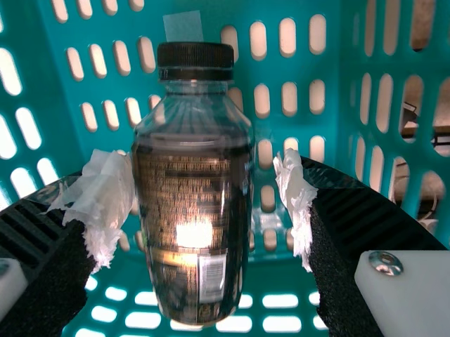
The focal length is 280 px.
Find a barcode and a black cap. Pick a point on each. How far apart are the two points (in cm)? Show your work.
Barcode: at (213, 266), depth ≈ 15.1 cm
Black cap: at (202, 61), depth ≈ 13.1 cm
Difference in the image plane ≈ 10.6 cm
Depth difference = 15.1 − 13.1 = 2.0 cm
Straight-line distance = √(difference in the image plane² + depth difference²) = √(10.6² + 2.0²) = 10.8 cm
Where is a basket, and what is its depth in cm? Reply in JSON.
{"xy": [324, 68], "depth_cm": 17.6}
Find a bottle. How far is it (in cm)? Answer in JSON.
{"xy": [194, 143], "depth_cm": 13.1}
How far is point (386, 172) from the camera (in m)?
0.134
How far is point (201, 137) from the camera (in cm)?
13.1
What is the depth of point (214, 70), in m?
0.134
